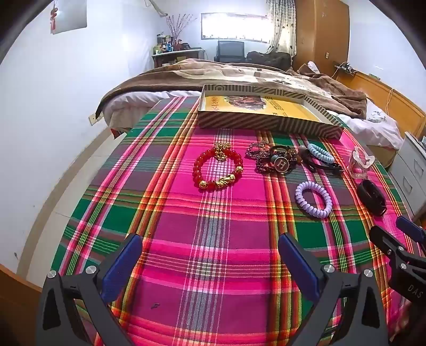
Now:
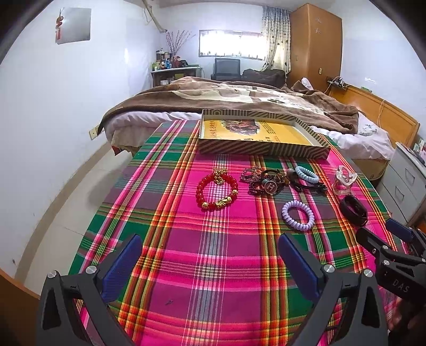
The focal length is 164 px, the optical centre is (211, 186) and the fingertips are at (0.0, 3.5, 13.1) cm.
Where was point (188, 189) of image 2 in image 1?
[183, 166]
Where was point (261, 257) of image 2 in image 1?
[271, 250]
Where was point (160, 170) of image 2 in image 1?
[153, 146]
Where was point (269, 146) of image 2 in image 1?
[278, 120]
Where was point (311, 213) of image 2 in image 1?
[328, 196]
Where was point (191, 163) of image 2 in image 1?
[189, 138]
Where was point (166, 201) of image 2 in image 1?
[158, 180]
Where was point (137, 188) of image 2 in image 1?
[127, 167]
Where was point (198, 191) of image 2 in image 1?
[195, 168]
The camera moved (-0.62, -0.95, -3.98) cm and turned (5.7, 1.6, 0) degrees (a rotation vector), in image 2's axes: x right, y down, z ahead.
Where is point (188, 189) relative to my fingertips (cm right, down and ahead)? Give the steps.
Match in image 1: (183, 166)
Lens distortion: too large to triangulate
Depth by eye ~ 25.6 cm
Right of the camera = (x - centre x) * depth / focal length = (188 - 211) * 25.6 / 164 = -3.6 cm
Down from the camera = (y - centre y) * depth / focal length = (189 - 186) * 25.6 / 164 = 0.5 cm
Offset = (right, down, depth) - fingertips = (-3.6, 0.5, 25.6) - (0.0, 3.5, 13.1) = (-3.6, -3.0, 12.5) cm
If I closed now, would that point be between the fingertips? no
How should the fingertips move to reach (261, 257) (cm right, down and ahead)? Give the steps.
Match in image 1: (271, 250)
Lens distortion: too large to triangulate
Depth by eye ~ 17.0 cm
Right of the camera ~ 5.8 cm
Down from the camera ~ 8.2 cm
Offset = (right, down, depth) - fingertips = (5.8, 8.2, 17.0) - (0.0, 3.5, 13.1) = (5.8, 4.7, 3.9) cm
If I closed now, would that point be between the fingertips? no
